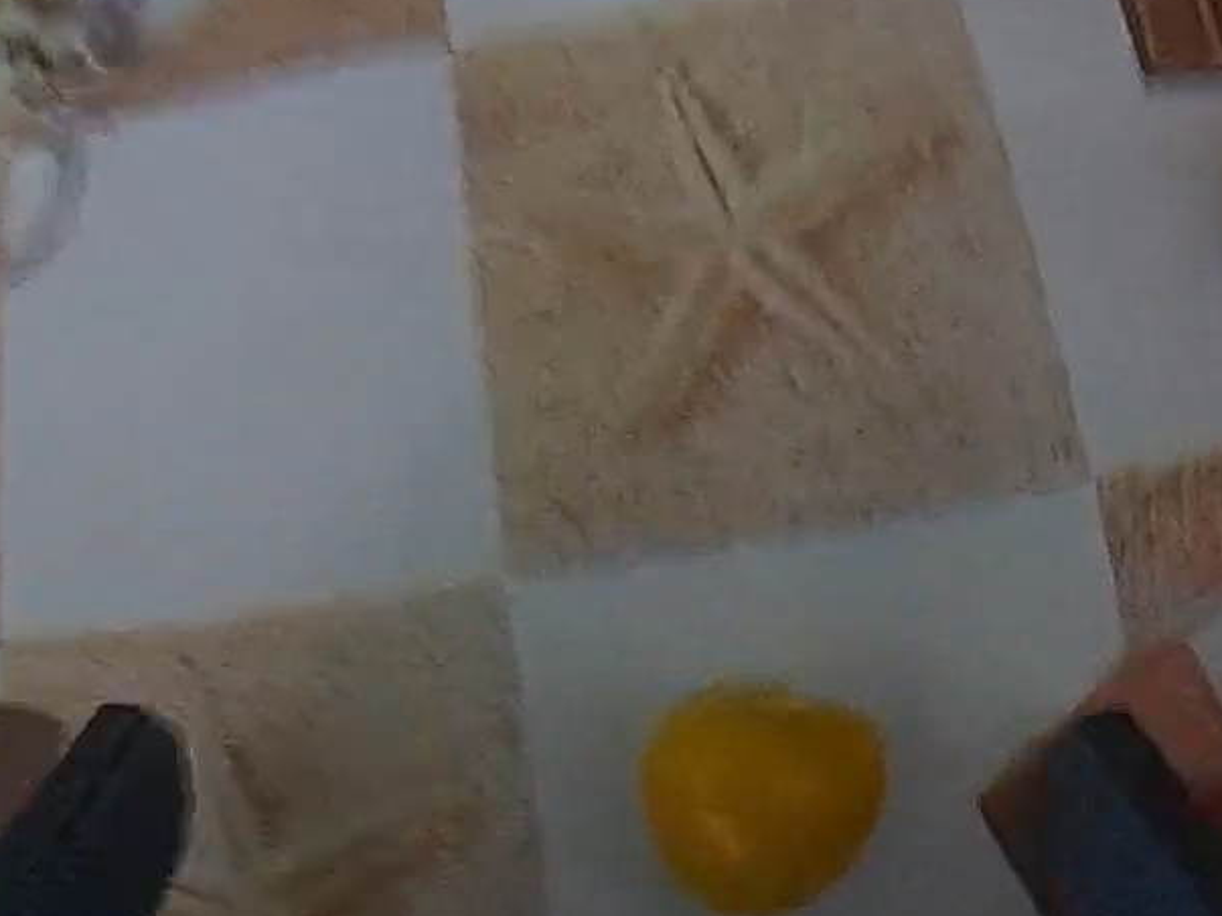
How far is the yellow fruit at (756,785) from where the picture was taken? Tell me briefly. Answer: Measured from the camera, the yellow fruit at (756,785) is 10.6 cm away.
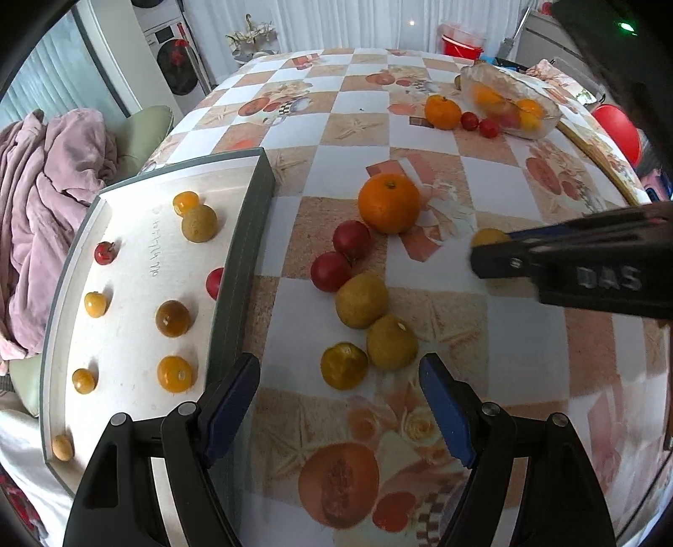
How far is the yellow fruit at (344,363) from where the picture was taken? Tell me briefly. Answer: Measured from the camera, the yellow fruit at (344,363) is 11.7 cm away.
